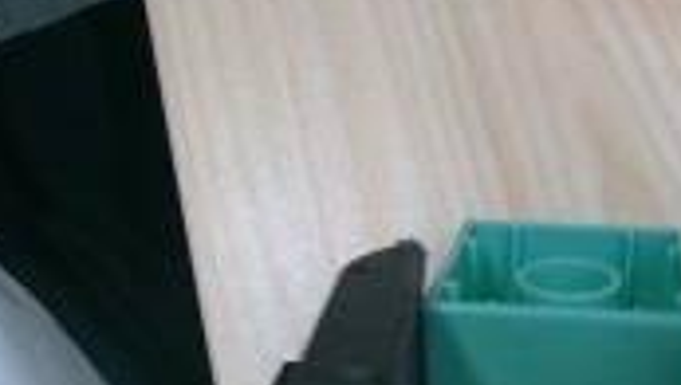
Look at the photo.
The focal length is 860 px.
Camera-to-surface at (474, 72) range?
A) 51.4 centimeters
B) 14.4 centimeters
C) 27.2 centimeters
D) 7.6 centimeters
B
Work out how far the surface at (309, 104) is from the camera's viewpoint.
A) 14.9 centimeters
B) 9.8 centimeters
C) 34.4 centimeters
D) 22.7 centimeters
A
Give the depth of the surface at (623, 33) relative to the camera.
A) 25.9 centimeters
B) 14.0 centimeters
B
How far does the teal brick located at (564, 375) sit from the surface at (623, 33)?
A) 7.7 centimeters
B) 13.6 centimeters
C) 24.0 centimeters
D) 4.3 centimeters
A
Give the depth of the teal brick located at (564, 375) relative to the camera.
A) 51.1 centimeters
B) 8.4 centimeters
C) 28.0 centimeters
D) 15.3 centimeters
B
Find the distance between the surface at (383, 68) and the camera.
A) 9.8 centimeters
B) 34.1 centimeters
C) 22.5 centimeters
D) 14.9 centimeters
D
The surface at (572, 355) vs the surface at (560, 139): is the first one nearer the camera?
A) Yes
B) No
A
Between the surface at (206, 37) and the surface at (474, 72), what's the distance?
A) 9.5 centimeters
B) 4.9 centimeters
B
